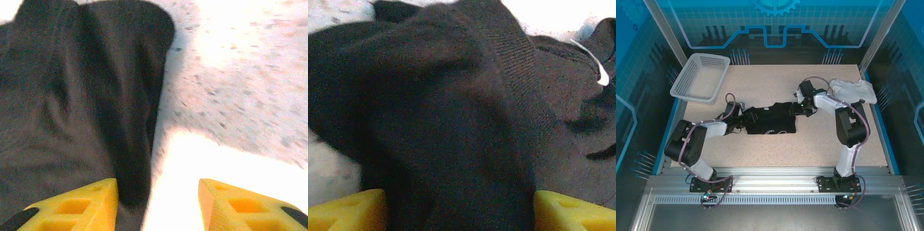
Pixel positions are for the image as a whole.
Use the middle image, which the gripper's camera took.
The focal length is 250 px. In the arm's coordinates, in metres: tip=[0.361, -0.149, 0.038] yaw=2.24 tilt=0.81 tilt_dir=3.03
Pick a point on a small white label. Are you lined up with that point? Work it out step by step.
Small white label: at (601, 76)
Going straight down, the gripper lands at: (459, 203)
Gap right in the image ≈ 0.100 m
Gap up in the image ≈ 0.060 m
Image right, in the arm's axes = (cos(yaw), sin(yaw)) = (cos(2.24), sin(2.24)) = (-0.620, 0.784)
Image up, in the arm's axes = (-sin(yaw), cos(yaw)) = (-0.784, -0.620)
Move = gap right * image right + gap up * image up = 0.100 * (-0.620, 0.784) + 0.060 * (-0.784, -0.620) = (-0.109, 0.041) m
Goal = tip + move = (0.361, -0.149) + (-0.109, 0.041) = (0.252, -0.108) m
Length of the move = sqrt((-0.109)^2 + 0.041^2) = 0.116 m
Lined up (within 0.02 m)? 0.116 >= 0.02, so no
